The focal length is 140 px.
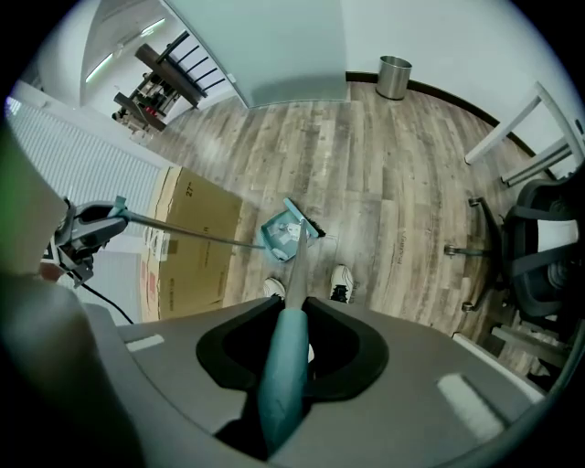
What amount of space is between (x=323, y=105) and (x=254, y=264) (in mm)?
1244

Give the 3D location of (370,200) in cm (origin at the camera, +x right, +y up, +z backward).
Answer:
(39.5, 15.8, -66.4)

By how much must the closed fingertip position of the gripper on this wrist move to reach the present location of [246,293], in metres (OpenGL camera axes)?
(-0.298, -0.339, -0.675)

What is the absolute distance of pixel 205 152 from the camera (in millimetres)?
1094

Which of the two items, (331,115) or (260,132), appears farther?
(260,132)

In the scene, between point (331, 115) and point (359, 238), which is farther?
point (331, 115)

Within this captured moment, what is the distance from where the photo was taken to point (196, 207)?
0.55 meters

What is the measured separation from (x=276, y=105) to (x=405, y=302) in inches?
65.86

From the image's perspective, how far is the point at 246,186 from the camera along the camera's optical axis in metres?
0.88

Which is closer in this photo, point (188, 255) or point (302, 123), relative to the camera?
point (188, 255)

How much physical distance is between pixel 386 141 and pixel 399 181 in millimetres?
287

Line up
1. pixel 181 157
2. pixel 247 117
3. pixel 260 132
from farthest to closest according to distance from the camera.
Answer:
pixel 181 157, pixel 247 117, pixel 260 132

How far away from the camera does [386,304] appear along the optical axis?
0.57 meters

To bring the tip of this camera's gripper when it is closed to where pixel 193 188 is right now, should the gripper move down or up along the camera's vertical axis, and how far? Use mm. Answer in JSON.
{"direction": "up", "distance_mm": 240}

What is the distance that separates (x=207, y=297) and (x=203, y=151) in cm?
132.1

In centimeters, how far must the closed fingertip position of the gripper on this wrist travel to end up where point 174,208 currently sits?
61.0

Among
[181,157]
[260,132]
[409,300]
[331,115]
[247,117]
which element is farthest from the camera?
[181,157]

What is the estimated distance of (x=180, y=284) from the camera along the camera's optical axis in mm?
505

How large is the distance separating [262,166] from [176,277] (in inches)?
31.92

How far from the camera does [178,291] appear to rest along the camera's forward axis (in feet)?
1.62

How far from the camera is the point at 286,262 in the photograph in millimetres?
740

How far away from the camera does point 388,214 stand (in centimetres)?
63.0

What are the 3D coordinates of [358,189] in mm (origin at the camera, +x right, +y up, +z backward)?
(340, 221, -687)

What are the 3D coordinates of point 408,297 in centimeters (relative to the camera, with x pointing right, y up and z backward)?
(57.6, -34.3, -54.7)

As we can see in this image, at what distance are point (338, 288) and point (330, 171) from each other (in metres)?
0.62

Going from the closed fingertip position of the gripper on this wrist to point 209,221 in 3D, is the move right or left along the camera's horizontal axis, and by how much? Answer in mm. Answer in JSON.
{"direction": "left", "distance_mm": 435}

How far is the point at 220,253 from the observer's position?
75.1cm
